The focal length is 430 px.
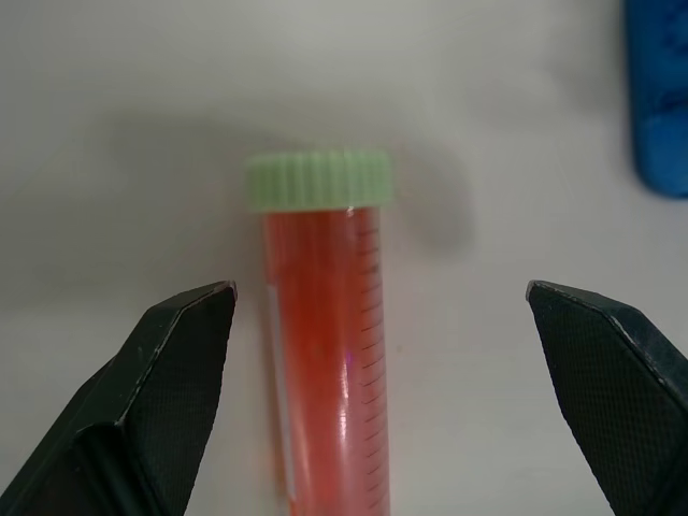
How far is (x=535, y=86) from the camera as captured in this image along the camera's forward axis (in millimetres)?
121

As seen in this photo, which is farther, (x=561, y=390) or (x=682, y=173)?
(x=682, y=173)

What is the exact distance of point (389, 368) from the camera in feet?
0.412

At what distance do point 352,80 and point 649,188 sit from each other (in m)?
0.101

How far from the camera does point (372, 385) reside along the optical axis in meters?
0.111

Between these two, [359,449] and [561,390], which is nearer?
[561,390]

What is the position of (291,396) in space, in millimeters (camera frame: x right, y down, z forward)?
(-13, 35, 108)

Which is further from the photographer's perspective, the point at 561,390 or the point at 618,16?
the point at 618,16

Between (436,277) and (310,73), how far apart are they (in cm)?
6.7

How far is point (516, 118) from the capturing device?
4.78 inches

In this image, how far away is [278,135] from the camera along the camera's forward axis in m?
0.111

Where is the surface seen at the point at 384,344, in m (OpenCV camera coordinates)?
(0.012, 0.025, 0.124)

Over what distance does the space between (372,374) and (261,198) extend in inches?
2.10

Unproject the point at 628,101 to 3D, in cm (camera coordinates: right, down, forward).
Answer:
(8.7, -4.8, 12.7)

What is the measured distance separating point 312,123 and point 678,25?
3.90 inches

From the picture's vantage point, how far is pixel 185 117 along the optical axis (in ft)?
0.347

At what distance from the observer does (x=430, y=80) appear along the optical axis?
0.116 metres

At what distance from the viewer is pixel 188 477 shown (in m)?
0.071

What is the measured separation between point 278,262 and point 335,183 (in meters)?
0.024

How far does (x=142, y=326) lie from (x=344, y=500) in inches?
2.94

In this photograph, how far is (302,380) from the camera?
105 millimetres
